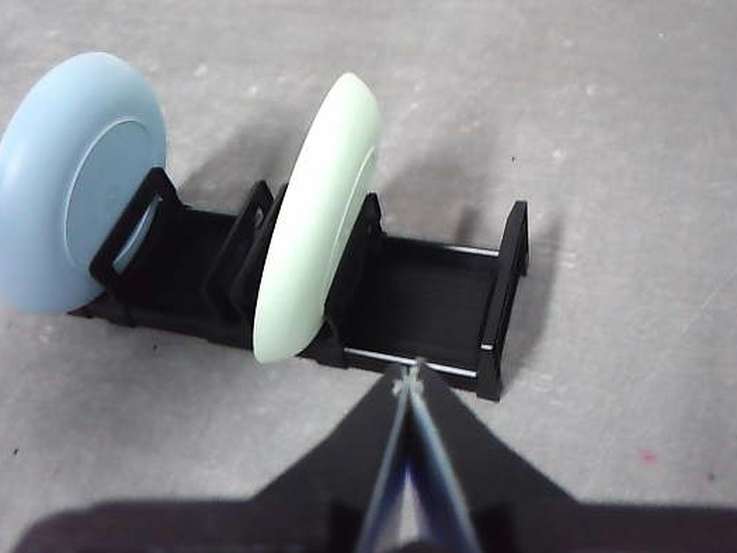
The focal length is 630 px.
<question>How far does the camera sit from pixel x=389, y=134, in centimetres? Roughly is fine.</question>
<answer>61 cm</answer>
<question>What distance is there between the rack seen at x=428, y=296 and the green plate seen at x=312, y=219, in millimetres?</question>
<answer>182 mm</answer>
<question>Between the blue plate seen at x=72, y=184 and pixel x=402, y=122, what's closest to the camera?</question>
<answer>The blue plate seen at x=72, y=184</answer>
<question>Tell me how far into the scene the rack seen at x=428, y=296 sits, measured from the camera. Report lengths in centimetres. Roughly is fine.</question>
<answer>49 cm</answer>
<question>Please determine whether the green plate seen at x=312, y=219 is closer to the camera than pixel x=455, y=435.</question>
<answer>No</answer>
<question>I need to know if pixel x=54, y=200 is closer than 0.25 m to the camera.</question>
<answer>No</answer>
